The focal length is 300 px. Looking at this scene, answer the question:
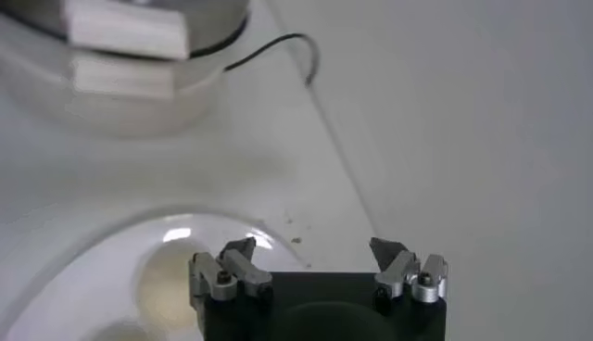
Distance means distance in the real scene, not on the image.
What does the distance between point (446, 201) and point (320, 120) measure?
0.23 meters

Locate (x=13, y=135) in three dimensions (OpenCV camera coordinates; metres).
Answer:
(-0.312, -0.039, 0.328)

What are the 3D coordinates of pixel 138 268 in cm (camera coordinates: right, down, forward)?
(-17.1, 10.2, 31.9)

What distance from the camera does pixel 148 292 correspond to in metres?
0.32

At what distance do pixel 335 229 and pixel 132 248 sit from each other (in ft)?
0.85

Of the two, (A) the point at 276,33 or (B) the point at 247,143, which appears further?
(A) the point at 276,33

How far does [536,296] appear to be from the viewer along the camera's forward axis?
338mm

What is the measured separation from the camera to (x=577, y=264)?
323 millimetres

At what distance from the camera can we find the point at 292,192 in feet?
1.43

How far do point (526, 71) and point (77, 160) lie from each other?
51.3 cm

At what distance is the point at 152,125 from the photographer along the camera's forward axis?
1.291 ft

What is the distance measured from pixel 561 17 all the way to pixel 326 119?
31.3cm

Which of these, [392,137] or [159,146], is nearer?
[159,146]

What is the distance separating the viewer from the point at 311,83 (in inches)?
21.28

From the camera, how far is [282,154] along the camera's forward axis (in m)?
0.45

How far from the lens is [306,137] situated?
1.590 feet

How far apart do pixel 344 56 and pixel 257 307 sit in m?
0.55

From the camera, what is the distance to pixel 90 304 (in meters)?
0.29

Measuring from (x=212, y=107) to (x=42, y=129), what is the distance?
19.8cm

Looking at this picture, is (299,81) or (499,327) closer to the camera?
(499,327)

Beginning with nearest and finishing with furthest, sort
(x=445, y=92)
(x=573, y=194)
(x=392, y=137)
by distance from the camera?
1. (x=573, y=194)
2. (x=445, y=92)
3. (x=392, y=137)

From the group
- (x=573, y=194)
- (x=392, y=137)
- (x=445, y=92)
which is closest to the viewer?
(x=573, y=194)

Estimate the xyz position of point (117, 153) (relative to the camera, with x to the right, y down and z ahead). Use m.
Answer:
(-0.220, -0.022, 0.362)
